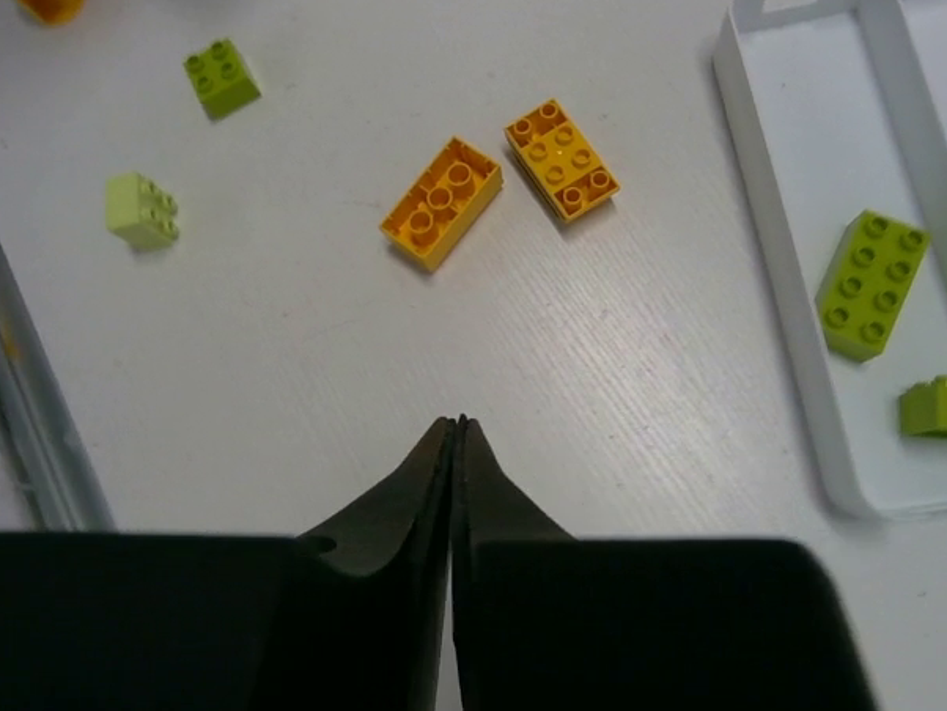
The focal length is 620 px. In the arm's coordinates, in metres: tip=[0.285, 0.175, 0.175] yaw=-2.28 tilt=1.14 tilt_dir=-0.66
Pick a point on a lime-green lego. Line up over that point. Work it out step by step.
Lime-green lego: pixel (880, 254)
Where the gripper would land: (503, 480)
Gap right in the image ≈ 0.177 m
Gap up in the image ≈ 0.101 m
Image right, in the arm's axes = (cos(yaw), sin(yaw)) = (cos(-2.28), sin(-2.28)) = (-0.651, -0.759)
Image up, in the arm's axes = (-sin(yaw), cos(yaw)) = (0.759, -0.651)
Move = gap right * image right + gap up * image up = 0.177 * (-0.651, -0.759) + 0.101 * (0.759, -0.651) = (-0.039, -0.200) m
Goal = tip + move = (0.285, 0.175) + (-0.039, -0.200) = (0.246, -0.025) m
Length of the move = sqrt((-0.039)^2 + (-0.200)^2) = 0.204 m
Lined up to begin with (within 0.02 m)? 0.204 >= 0.02, so no
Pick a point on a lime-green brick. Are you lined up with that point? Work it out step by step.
Lime-green brick: pixel (943, 406)
Where the gripper would land: (503, 480)
Gap right in the image ≈ 0.186 m
Gap up in the image ≈ 0.028 m
Image right, in the arm's axes = (cos(yaw), sin(yaw)) = (cos(-2.28), sin(-2.28)) = (-0.651, -0.759)
Image up, in the arm's axes = (-sin(yaw), cos(yaw)) = (0.759, -0.651)
Move = gap right * image right + gap up * image up = 0.186 * (-0.651, -0.759) + 0.028 * (0.759, -0.651) = (-0.100, -0.159) m
Goal = tip + move = (0.285, 0.175) + (-0.100, -0.159) = (0.185, 0.016) m
Length of the move = sqrt((-0.100)^2 + (-0.159)^2) = 0.188 m
Lined up (within 0.02 m)? 0.188 >= 0.02, so no
